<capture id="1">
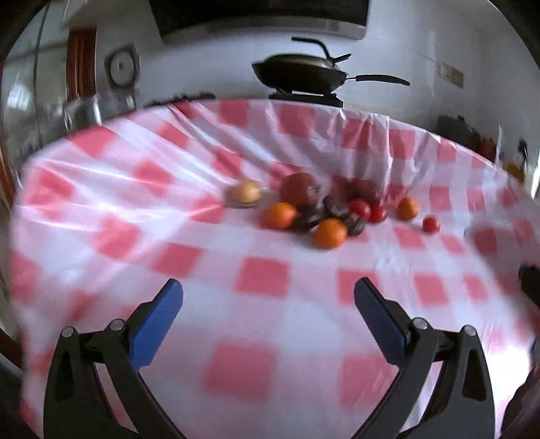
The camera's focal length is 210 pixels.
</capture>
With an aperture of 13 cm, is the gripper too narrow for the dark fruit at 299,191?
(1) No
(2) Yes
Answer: 1
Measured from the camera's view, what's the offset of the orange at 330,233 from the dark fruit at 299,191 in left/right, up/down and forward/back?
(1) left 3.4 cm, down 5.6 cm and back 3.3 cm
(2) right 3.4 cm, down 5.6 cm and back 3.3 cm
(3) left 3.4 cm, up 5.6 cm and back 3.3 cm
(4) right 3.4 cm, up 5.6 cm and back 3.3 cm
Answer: 2
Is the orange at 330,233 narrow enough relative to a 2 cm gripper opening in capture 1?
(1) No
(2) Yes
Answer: 1
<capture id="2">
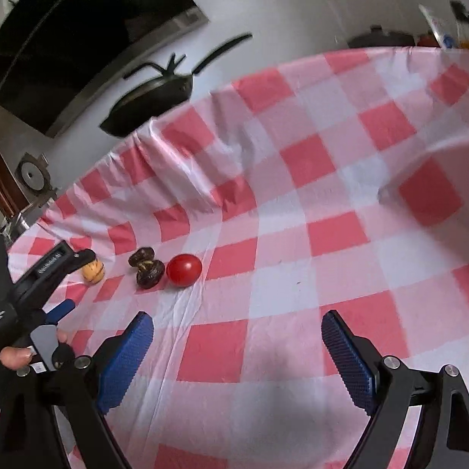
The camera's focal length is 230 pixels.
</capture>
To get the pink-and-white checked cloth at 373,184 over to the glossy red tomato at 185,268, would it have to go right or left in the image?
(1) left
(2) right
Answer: 1
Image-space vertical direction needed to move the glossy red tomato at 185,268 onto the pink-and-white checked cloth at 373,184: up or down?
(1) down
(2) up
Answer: 2
